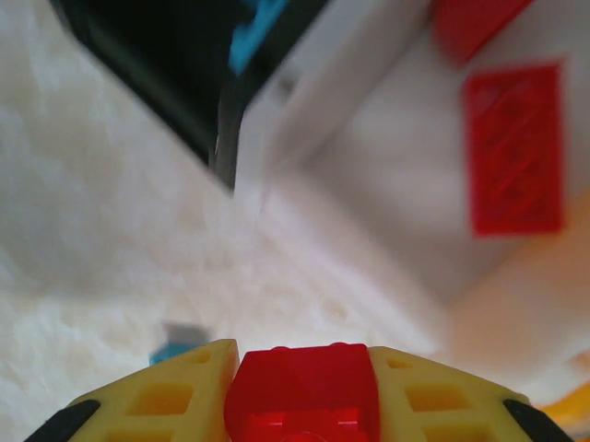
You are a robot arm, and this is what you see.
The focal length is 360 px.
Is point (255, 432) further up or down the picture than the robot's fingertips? Down.
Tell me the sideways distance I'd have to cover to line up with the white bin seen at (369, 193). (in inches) 1.4 inches right.
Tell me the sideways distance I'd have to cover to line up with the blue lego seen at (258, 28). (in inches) 0.6 inches left.
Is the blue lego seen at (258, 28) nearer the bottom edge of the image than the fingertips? Nope.
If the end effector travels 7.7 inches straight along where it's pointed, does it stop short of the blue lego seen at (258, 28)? Nope.
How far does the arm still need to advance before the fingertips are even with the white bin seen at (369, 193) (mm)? 100 millimetres.
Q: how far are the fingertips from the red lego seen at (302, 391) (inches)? 0.9 inches.
